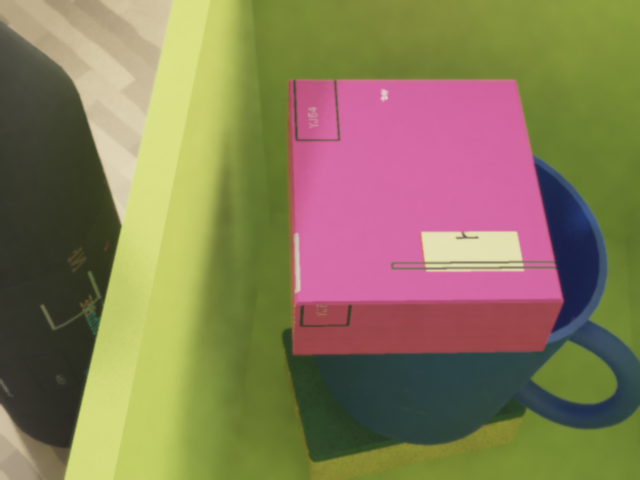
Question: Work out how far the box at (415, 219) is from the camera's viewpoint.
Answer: 316 mm

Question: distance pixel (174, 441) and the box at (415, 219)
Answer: 98 mm

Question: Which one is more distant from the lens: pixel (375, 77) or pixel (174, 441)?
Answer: Pixel (375, 77)

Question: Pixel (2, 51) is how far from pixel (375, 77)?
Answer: 176 mm

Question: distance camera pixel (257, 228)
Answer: 478 mm

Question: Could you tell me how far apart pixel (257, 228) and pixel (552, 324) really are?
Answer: 197 mm

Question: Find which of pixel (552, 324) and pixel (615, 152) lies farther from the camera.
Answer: Pixel (615, 152)

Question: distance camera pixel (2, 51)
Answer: 294 mm

